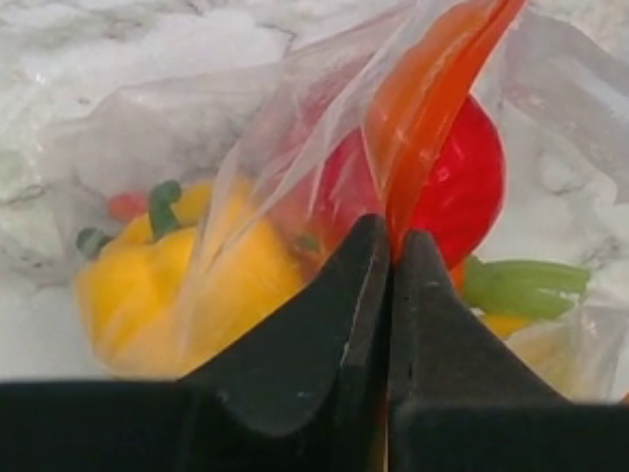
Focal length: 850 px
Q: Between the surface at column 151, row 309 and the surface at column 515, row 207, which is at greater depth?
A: The surface at column 515, row 207, it's more distant.
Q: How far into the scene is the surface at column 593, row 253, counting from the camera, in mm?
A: Its depth is about 406 mm.
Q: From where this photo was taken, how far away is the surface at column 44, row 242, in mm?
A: 353 mm.
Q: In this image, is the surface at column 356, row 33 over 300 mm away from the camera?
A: yes
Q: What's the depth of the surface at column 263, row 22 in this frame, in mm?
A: Roughly 372 mm.
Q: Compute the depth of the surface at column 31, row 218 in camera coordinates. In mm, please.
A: Roughly 352 mm from the viewpoint.
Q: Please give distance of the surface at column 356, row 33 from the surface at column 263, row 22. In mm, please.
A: Roughly 41 mm.
